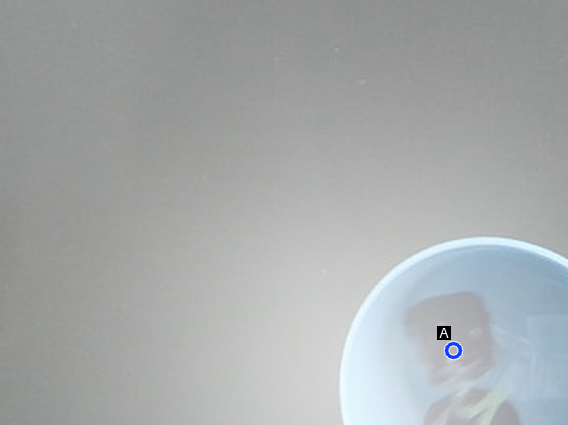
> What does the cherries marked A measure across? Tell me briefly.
About 24 mm across.
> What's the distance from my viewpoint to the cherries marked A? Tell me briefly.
About 244 mm from the camera.
